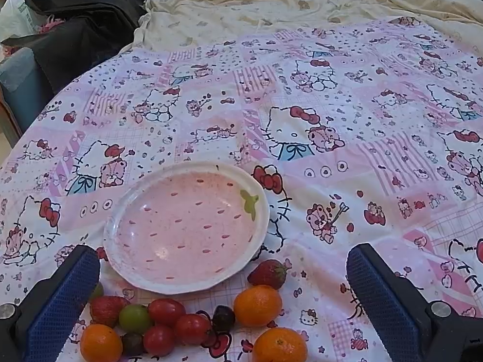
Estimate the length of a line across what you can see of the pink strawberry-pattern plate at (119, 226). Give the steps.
Physical span ≈ 19.8 cm
Edge pixels: (111, 265), (262, 189)
Apparent span = sqrt((262 - 111)^2 + (265 - 189)^2) = 169 px
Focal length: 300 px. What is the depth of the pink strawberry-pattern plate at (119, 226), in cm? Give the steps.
Distance from the camera = focal length * physical span / apparent span = 300 * 19.8 / 169 = 35.1 cm
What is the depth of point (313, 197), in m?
0.343
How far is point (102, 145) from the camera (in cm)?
51.1
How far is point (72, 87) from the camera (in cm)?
60.7
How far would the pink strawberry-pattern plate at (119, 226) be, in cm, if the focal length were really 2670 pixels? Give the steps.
Distance from the camera = focal length * physical span / apparent span = 2670 * 19.8 / 169 = 312.8 cm
